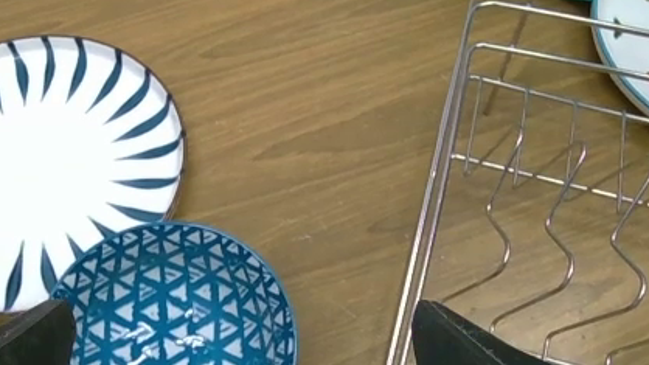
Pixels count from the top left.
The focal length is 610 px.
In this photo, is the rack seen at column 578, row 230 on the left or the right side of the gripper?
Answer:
right
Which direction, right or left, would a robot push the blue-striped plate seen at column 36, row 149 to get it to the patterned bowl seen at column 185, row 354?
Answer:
right
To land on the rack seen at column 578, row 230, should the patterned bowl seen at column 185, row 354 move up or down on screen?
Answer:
up
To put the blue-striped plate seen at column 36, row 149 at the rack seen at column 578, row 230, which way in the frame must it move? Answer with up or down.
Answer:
down
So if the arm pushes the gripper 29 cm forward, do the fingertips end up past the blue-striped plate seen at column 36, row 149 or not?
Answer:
yes
